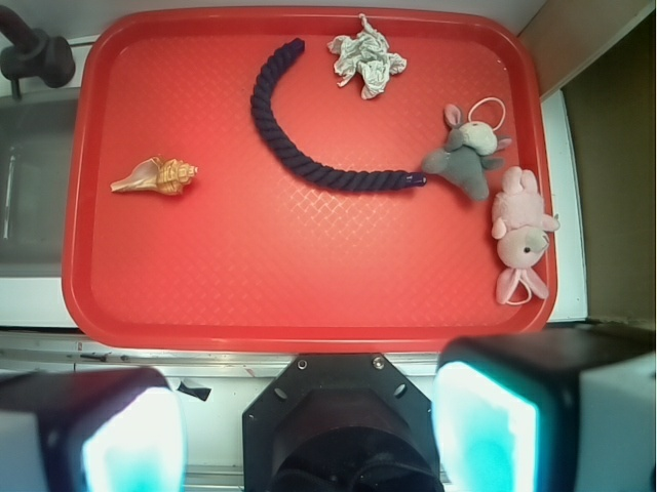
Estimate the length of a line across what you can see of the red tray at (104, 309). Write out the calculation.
Physical size ≈ 42.0 cm
Edges: (70, 179), (547, 179)
Apparent size = 547 − 70 = 477 px
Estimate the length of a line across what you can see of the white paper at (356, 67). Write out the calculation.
Physical size ≈ 6.0 cm
Edges: (338, 84), (385, 40)
Apparent size = √((385 − 338)² + (84 − 40)²) = 64 px
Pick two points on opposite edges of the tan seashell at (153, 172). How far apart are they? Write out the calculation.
Physical size ≈ 2.9 cm
Edges: (152, 191), (154, 157)
Apparent size = √((154 − 152)² + (191 − 157)²) = 34 px
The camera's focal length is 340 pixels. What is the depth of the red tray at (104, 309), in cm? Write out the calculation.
Distance from the camera = focal length × physical size / apparent size = 340 × 42.0 / 477 = 29.9 cm
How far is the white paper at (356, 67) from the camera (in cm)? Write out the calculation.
Distance from the camera = focal length × physical size / apparent size = 340 × 6.0 / 64 = 31.9 cm
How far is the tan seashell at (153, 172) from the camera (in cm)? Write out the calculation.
Distance from the camera = focal length × physical size / apparent size = 340 × 2.9 / 34 = 29.0 cm
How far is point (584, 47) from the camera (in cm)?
24.7
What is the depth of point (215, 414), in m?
0.285
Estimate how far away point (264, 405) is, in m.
0.263
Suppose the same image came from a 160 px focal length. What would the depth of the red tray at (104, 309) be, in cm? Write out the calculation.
Distance from the camera = focal length × physical size / apparent size = 160 × 42.0 / 477 = 14.1 cm
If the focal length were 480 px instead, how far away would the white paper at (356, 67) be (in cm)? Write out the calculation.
Distance from the camera = focal length × physical size / apparent size = 480 × 6.0 / 64 = 45.0 cm
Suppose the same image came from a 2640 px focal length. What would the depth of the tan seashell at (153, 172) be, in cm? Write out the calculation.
Distance from the camera = focal length × physical size / apparent size = 2640 × 2.9 / 34 = 225.2 cm
